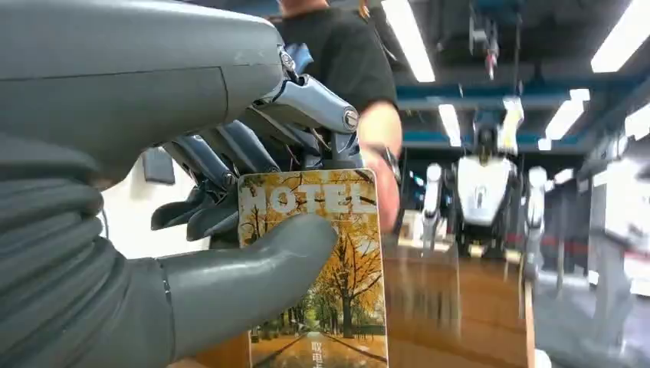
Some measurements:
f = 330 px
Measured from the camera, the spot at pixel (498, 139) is 1782 millimeters away.
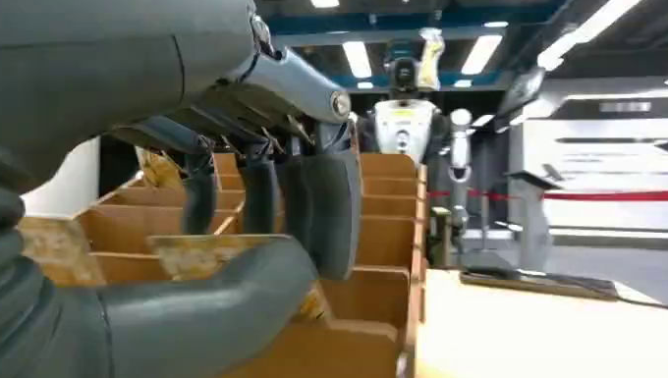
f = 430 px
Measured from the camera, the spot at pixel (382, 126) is 2049 millimeters away.
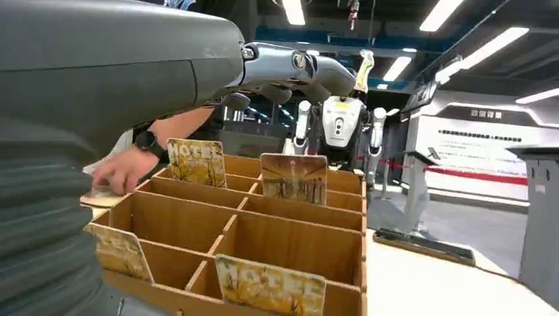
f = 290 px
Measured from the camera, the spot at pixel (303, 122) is 2095 millimeters away.
